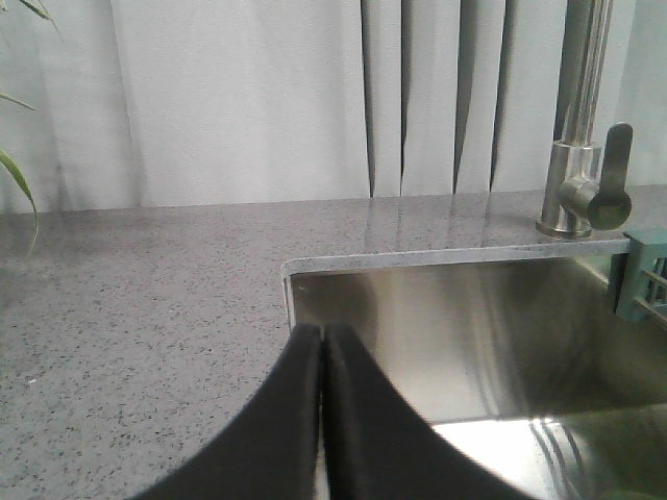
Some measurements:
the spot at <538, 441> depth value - 0.532 meters.
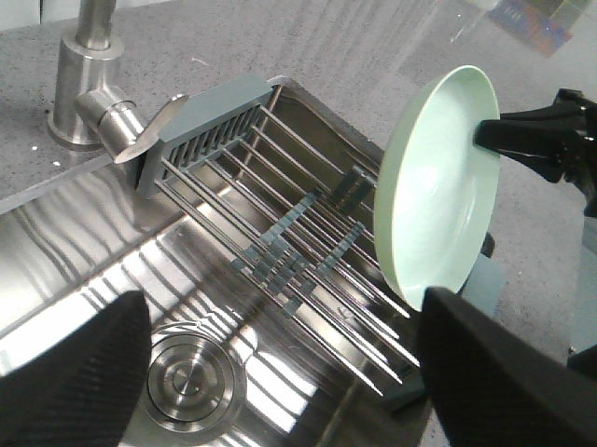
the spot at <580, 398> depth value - 0.070 meters.
